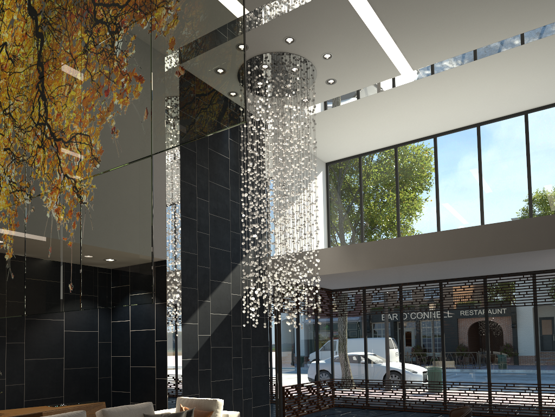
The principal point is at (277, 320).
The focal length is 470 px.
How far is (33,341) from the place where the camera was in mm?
6552

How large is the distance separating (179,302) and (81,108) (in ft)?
17.0

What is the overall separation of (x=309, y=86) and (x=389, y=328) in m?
5.22

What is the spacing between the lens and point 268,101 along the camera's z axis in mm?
7792

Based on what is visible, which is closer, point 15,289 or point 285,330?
point 15,289

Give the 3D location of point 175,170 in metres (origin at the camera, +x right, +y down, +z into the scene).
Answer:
(-1.57, -2.32, 7.22)

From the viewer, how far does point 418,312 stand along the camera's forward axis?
10128 millimetres

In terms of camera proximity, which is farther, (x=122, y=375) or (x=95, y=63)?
(x=122, y=375)

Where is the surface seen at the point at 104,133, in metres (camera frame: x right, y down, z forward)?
(-0.72, -0.78, 1.95)

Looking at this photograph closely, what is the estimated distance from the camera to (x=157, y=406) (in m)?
6.97

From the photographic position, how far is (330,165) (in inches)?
450

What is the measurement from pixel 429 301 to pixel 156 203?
19.9 ft

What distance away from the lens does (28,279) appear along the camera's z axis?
2240 millimetres

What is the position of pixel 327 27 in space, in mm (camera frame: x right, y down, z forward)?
(707, -4124, 6589)

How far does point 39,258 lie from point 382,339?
358 inches

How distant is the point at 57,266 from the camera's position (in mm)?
2112

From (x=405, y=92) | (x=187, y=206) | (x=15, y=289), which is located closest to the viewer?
(x=15, y=289)

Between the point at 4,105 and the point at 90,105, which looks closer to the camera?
the point at 90,105

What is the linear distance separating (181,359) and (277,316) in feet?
9.00

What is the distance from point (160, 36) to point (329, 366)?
9787 millimetres

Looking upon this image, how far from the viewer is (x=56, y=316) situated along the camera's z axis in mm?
6852

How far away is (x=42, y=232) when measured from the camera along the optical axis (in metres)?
2.19

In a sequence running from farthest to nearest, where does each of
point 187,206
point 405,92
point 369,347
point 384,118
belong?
point 369,347 → point 384,118 → point 405,92 → point 187,206
